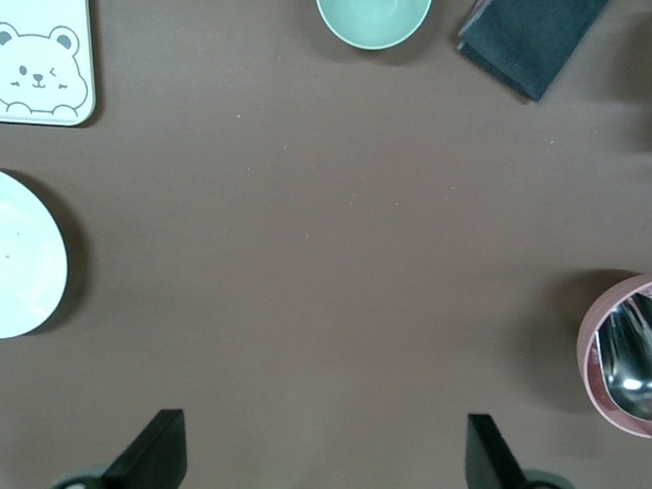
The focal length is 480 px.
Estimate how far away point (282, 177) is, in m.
0.586
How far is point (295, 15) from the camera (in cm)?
54.1
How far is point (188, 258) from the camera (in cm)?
61.4
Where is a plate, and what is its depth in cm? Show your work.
Pixel: (14, 245)
Endpoints: (15, 180), (15, 335)
Apparent size = 335 - 180 = 155 px
Real size ≈ 20.0 cm
Distance from the camera = focal length * real size / apparent size = 480 * 20.0 / 155 = 61.9 cm
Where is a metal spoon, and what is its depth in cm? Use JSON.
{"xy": [650, 374], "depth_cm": 54.6}
